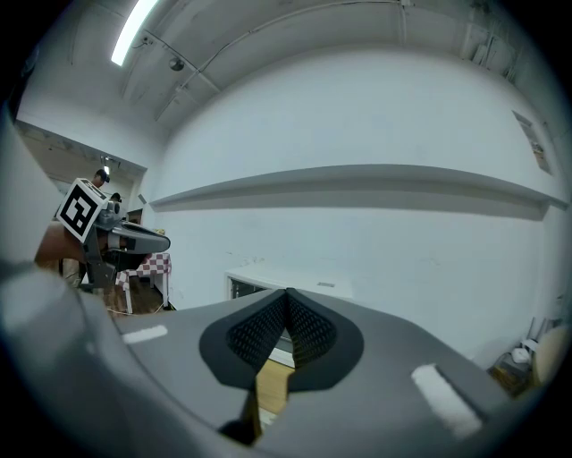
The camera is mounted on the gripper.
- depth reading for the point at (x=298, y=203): 79 cm.
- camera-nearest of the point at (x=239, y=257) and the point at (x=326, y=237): The point at (x=326, y=237).
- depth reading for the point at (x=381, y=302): 53 cm.
